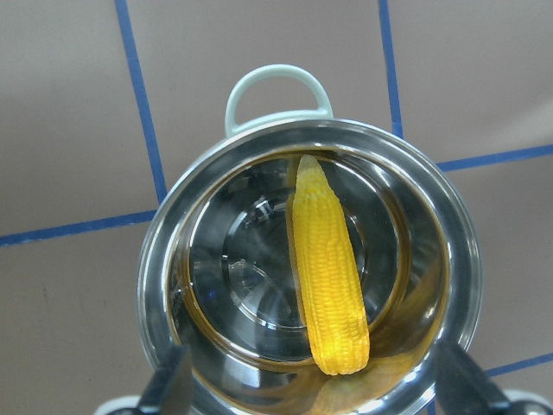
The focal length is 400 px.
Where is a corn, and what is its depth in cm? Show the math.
Position in the image: (334, 316)
Edges: (297, 270), (354, 259)
Apparent span = sqrt((354 - 297)^2 + (270 - 259)^2) = 58 px
True span ≈ 4.7 cm
Depth = focal length * true span / apparent span = 400 * 4.7 / 58 = 32.4 cm
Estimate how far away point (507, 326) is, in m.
0.438
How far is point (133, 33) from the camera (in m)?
0.356
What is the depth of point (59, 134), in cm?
36.1
